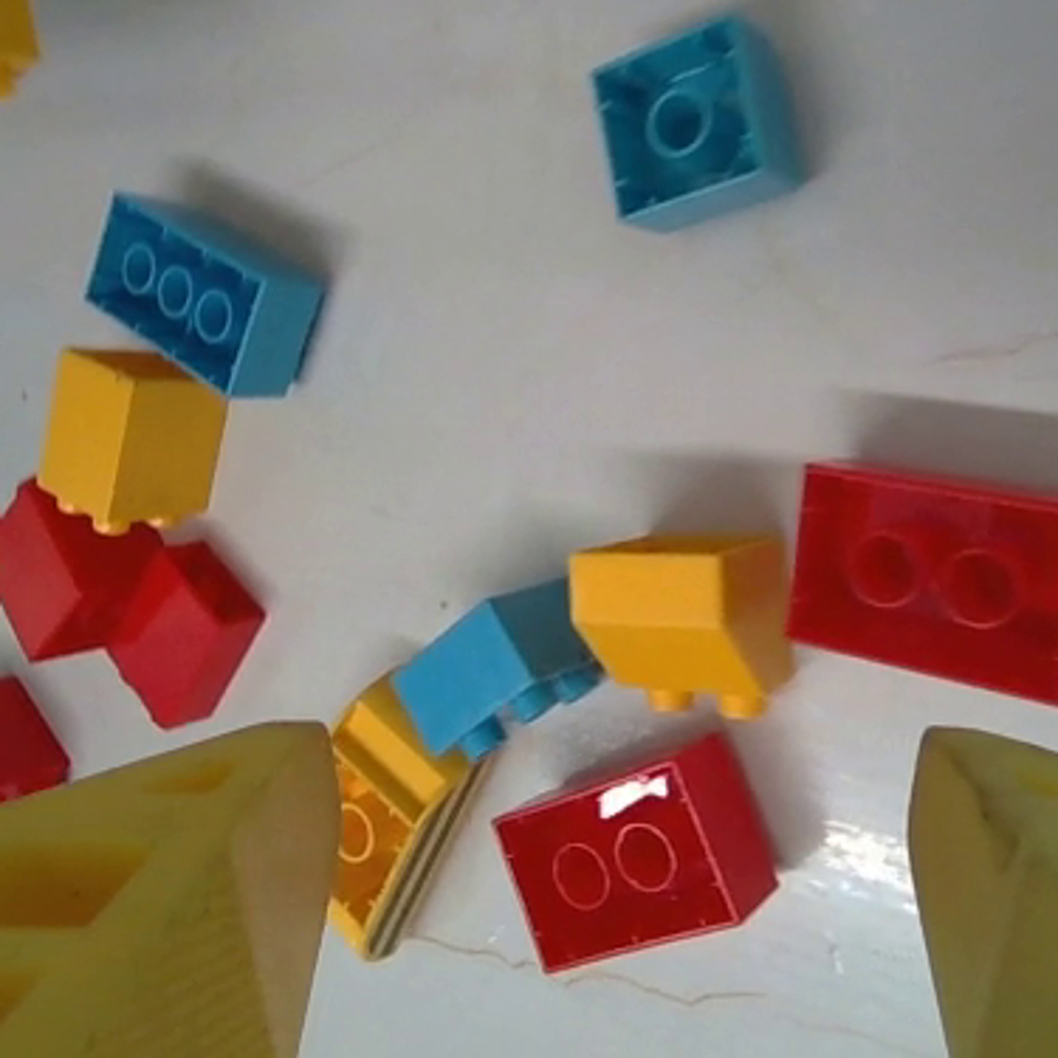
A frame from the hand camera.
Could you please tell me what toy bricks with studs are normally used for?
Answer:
Building things during play.
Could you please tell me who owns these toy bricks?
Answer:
I'm sorry, but I can't tell who owns them from the photo.
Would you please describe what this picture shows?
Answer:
The picture shows red, blue and yellow toy building bricks scattered on a pale surface, with two yellowish gripper fingers at the bottom corners.
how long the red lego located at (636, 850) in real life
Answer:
Approx. 5 cm
